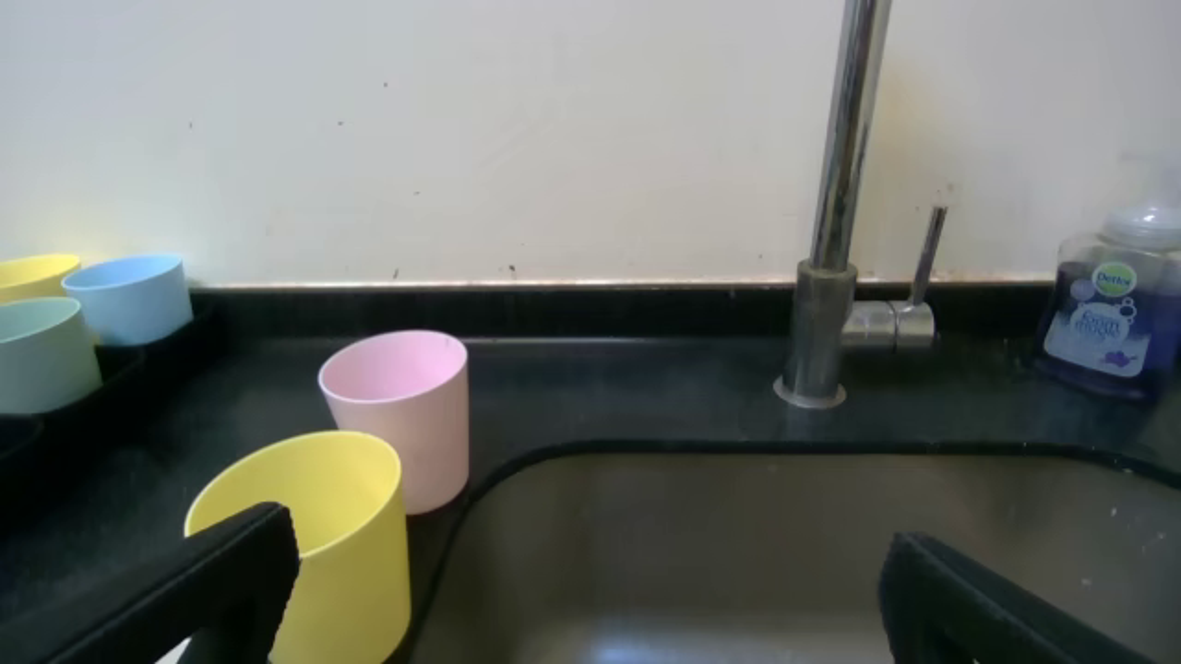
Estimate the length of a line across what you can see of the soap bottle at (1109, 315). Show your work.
Actual size ≈ 12.5 cm
Edge pixels: (1109, 220), (1109, 393)
Size in the image = 393 - 220 = 173 px
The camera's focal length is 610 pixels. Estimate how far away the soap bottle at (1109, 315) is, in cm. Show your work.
Distance from the camera = focal length * actual size / size in the image = 610 * 12.5 / 173 = 44.1 cm
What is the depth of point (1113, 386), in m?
0.429
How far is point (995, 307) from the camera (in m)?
0.500
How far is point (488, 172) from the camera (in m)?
0.495
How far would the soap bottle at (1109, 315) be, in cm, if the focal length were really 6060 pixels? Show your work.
Distance from the camera = focal length * actual size / size in the image = 6060 * 12.5 / 173 = 437.9 cm
